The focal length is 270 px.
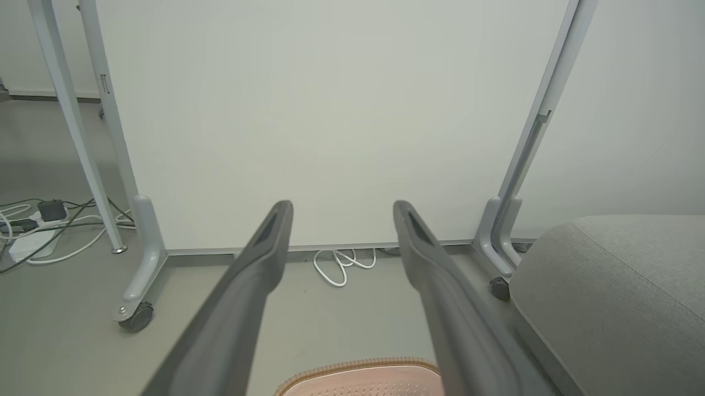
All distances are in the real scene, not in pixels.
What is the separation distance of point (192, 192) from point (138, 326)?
31.9 cm

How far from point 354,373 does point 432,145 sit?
1.742ft

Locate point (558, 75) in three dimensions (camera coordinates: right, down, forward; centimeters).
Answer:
(52.5, -29.3, 66.6)

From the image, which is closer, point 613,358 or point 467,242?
point 613,358

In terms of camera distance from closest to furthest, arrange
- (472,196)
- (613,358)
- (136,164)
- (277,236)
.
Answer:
(277,236)
(613,358)
(136,164)
(472,196)

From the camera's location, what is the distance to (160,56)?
506 mm

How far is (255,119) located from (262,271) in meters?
0.576

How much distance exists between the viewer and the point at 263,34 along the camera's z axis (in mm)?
519

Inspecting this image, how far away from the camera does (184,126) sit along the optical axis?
0.571 m

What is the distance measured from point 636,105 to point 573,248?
597 millimetres

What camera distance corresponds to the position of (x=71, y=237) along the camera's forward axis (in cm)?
81.4

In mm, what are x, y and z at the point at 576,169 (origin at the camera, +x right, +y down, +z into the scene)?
(696, -64, 816)

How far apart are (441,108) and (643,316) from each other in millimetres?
523

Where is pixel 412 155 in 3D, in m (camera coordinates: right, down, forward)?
(0.155, -0.089, 0.699)

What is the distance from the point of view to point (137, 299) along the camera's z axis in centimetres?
57.9

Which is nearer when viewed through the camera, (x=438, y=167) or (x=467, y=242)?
(x=438, y=167)

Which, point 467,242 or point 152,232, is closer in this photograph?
point 152,232

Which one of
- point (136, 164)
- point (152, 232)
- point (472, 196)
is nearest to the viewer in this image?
point (136, 164)

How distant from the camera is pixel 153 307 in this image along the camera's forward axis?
635mm

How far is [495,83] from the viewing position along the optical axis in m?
0.646

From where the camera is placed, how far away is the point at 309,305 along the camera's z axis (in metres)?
0.691

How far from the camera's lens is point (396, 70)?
23.34 inches

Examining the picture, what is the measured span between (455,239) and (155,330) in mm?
844
